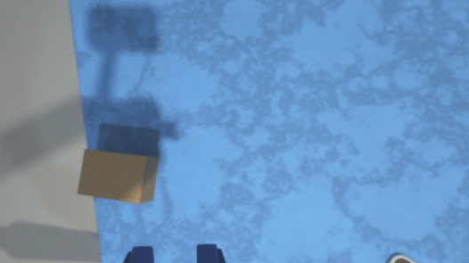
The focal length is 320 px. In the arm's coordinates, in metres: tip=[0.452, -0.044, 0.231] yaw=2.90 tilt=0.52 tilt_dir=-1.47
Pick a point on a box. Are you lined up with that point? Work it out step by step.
Box: pixel (118, 176)
Spot straight below the gripper: (237, 196)
Error right in the image: about -0.141 m
Error up in the image: about 0.031 m
Image right, in the arm's axes = (cos(yaw), sin(yaw)) = (cos(2.90), sin(2.90)) = (-0.971, 0.239)
Image up, in the arm's axes = (-sin(yaw), cos(yaw)) = (-0.239, -0.971)
Move = error right * image right + error up * image up = -0.141 * (-0.971, 0.239) + 0.031 * (-0.239, -0.971) = (0.130, -0.064) m
New position = tip + move = (0.452, -0.044) + (0.130, -0.064) = (0.582, -0.108) m
Length of the move = sqrt(0.130^2 + (-0.064)^2) = 0.145 m
Lined up (within 0.02 m)? 0.145 >= 0.02, so no
